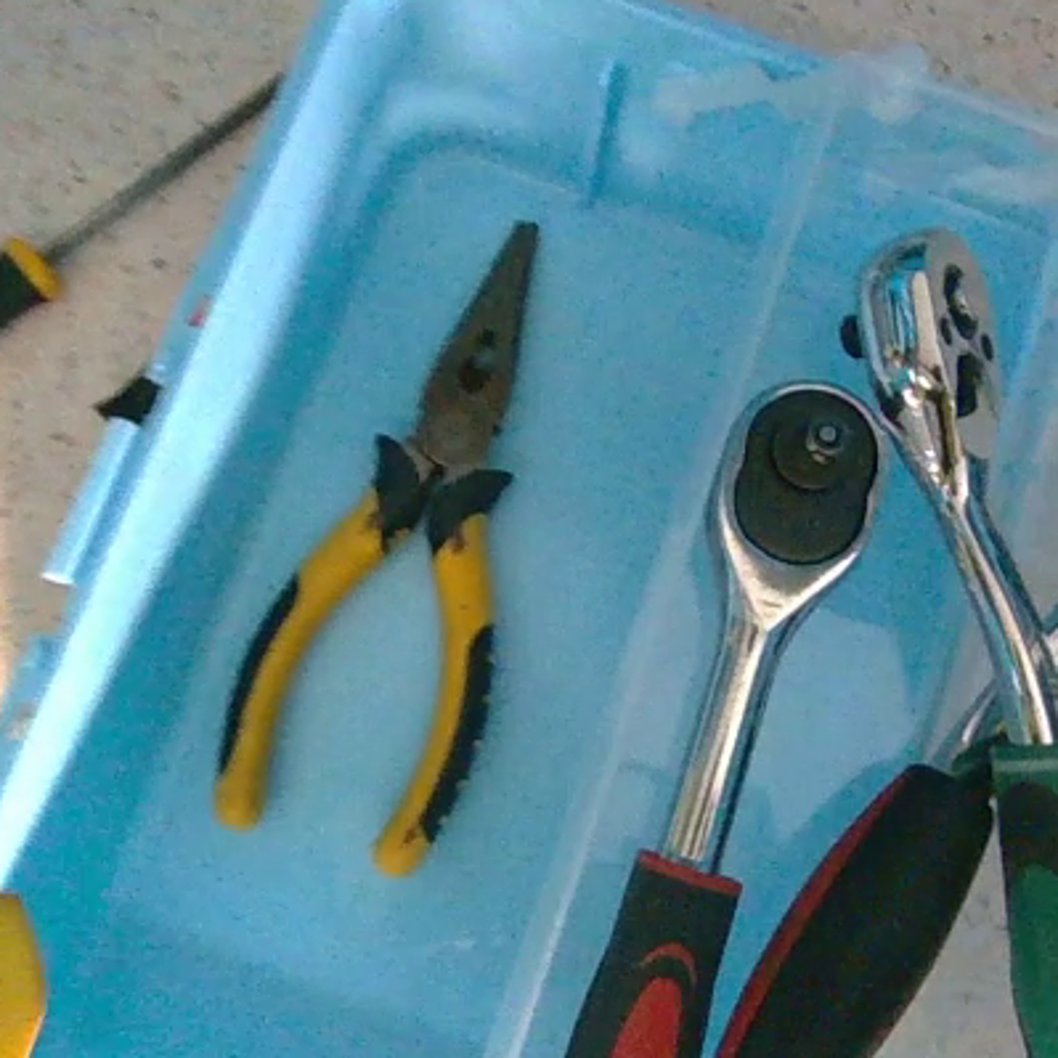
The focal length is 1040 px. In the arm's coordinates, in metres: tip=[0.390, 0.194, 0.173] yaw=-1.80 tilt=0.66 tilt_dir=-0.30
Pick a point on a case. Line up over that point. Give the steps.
Case: pixel (348, 75)
Spot straight below the gripper: (514, 839)
Error right in the image ≈ -0.035 m
Error up in the image ≈ 0.155 m
Image right, in the arm's axes = (cos(yaw), sin(yaw)) = (cos(-1.80), sin(-1.80)) = (-0.227, -0.974)
Image up, in the arm's axes = (-sin(yaw), cos(yaw)) = (0.974, -0.227)
Move = error right × image right + error up × image up = -0.035 × (-0.227, -0.974) + 0.155 × (0.974, -0.227) = (0.159, -0.001) m
Target = tip + move = (0.390, 0.194) + (0.159, -0.001) = (0.549, 0.193) m
Length of the move = √(0.159² + (-0.001)²) = 0.159 m
Lined up to begin with (within 0.02 m)? 0.159 ≥ 0.02, so no
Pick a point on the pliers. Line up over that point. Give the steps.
Pliers: pixel (462, 608)
Spot straight below the gripper: (514, 839)
Error right in the image ≈ -0.012 m
Error up in the image ≈ 0.054 m
Image right, in the arm's axes = (cos(yaw), sin(yaw)) = (cos(-1.80), sin(-1.80)) = (-0.227, -0.974)
Image up, in the arm's axes = (-sin(yaw), cos(yaw)) = (0.974, -0.227)
Move = error right × image right + error up × image up = -0.012 × (-0.227, -0.974) + 0.054 × (0.974, -0.227) = (0.055, -0.001) m
Target = tip + move = (0.390, 0.194) + (0.055, -0.001) = (0.445, 0.193) m
Length of the move = √(0.055² + (-0.001)²) = 0.055 m
Lined up to begin with (within 0.02 m)? 0.055 ≥ 0.02, so no
